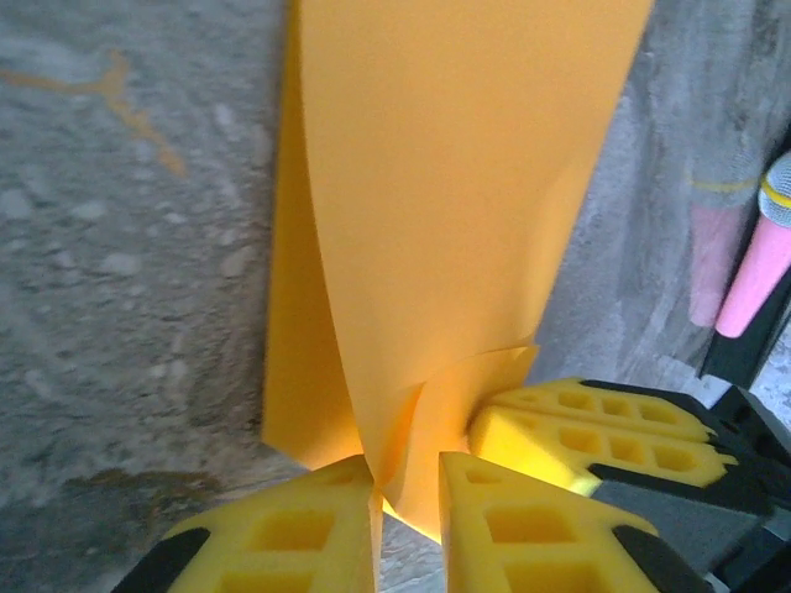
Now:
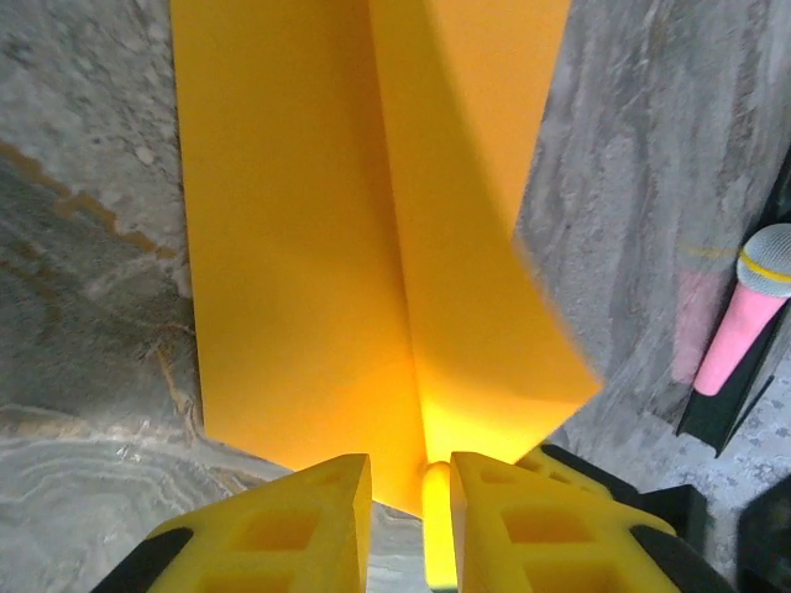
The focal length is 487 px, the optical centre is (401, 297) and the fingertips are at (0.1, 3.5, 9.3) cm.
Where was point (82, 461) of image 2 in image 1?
out of view
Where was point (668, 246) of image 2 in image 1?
[680, 204]
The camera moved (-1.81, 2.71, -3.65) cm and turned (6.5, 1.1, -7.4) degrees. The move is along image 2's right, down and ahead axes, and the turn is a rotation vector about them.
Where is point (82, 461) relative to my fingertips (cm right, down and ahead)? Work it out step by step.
Same point in image 1: out of view, so can't triangulate
Depth by eye: about 9.0 cm
Right of the camera = (x - centre x) * depth / focal length = (82 - 401) * 9.0 / 487 = -5.9 cm
Down from the camera = (y - centre y) * depth / focal length = (461 - 297) * 9.0 / 487 = 3.0 cm
From the fingertips = (right, down, depth) - fingertips = (-5.9, 3.0, 9.0) - (0.1, 3.5, 9.3) = (-6.0, -0.5, -0.3) cm
Between the fingers? no
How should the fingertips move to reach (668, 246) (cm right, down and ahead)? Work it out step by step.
Same point in image 1: (680, 204)
Lens distortion: small
With the camera's turn undone = (680, 204) rotated by (-6.5, -1.1, 7.4) degrees = (671, 296)
Parallax in y = 296 - 246 = 50 px
Pixels from centre = 296 - 297 = -1 px
Depth = (focal length * move down - pixels from centre * move ahead) / parallax = (487 * 2.71 - (-1) * (-3.65)) / 50 = (1319.77 - 3.65) / 50 = 1316.12 / 50 = 26.3 cm
Right of the camera = (x - centre x) * depth / focal length = (668 - 401) * 26.3 / 487 = 14.4 cm
Down from the camera = (y - centre y) * depth / focal length = (246 - 297) * 26.3 / 487 = -2.8 cm
From the fingertips = (right, down, depth) - fingertips = (14.4, -2.8, 26.3) - (0.1, 3.5, 9.3) = (14.3, -6.3, 17.0) cm
Between the fingers? no
